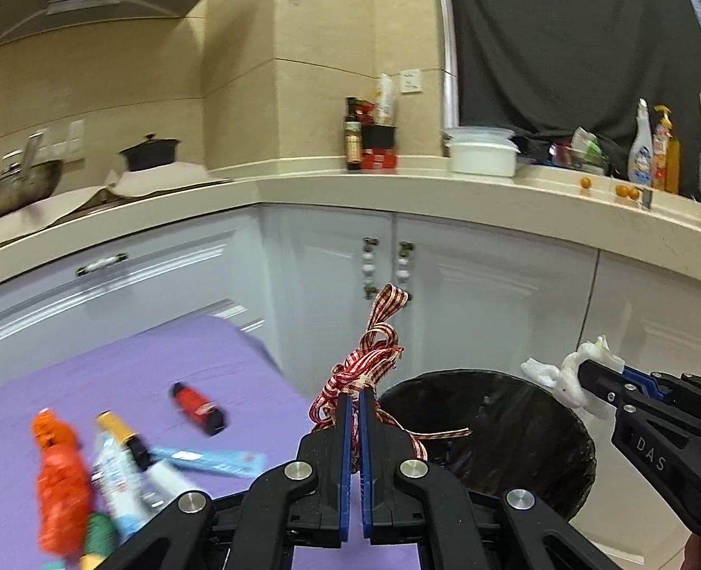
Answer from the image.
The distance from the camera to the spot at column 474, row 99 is 98.3cm.
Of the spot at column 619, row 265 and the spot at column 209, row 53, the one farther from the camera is the spot at column 209, row 53.
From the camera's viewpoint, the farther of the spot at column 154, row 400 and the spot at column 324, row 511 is the spot at column 154, row 400.
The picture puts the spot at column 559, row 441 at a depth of 33.3cm.
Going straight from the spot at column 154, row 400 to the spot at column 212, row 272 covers 53.2cm.
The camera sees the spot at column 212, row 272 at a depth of 77.9cm.
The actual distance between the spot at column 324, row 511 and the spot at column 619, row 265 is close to 46.9cm.
